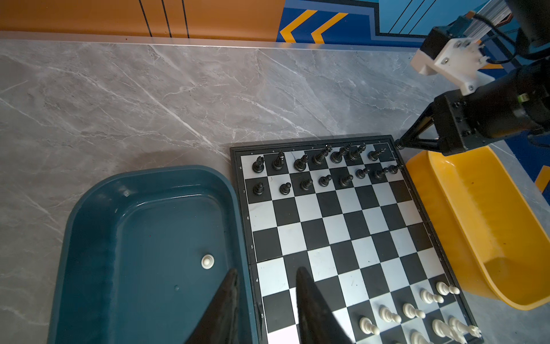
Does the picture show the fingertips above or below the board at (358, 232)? below
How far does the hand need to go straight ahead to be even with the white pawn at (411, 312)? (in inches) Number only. 3.3
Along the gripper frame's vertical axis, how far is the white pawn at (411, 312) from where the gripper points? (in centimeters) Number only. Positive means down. +18.5
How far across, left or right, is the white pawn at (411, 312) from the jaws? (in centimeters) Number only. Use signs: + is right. +19.2
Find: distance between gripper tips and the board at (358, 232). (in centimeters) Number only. 24.3
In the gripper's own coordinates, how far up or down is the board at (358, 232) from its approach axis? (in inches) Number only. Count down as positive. +4.9
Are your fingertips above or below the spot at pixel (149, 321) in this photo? above
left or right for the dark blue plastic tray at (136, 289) left
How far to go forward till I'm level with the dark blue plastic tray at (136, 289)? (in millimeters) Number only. 84
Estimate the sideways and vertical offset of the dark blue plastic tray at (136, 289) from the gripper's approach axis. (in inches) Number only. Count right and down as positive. [-6.0, +5.2]
